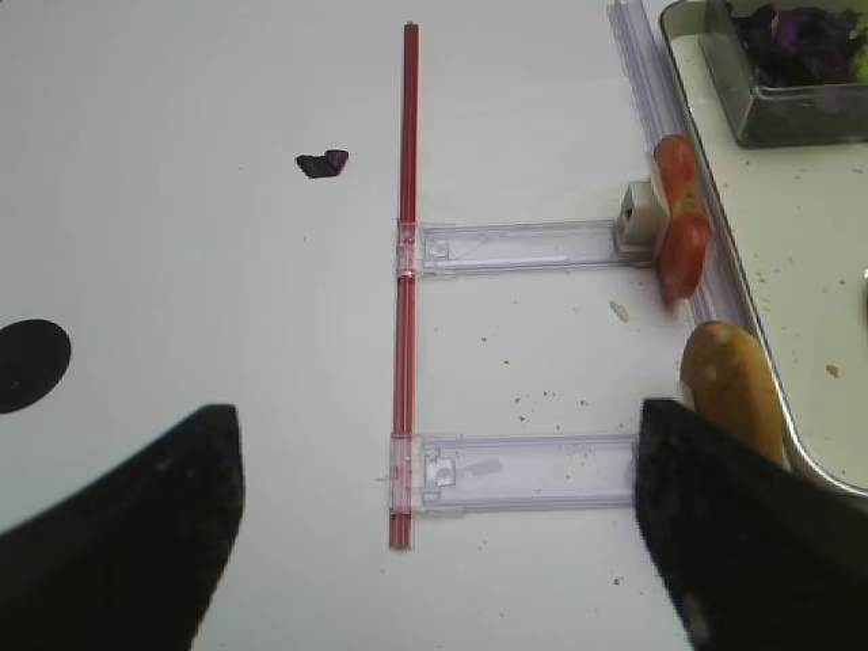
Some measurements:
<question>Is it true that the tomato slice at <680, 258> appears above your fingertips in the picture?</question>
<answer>Yes.</answer>
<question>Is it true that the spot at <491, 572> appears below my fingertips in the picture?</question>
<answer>Yes.</answer>
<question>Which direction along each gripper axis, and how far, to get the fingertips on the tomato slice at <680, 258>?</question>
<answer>0.127 m right, 0.038 m down and 0.223 m forward.</answer>
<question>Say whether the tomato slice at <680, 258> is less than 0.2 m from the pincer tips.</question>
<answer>No.</answer>
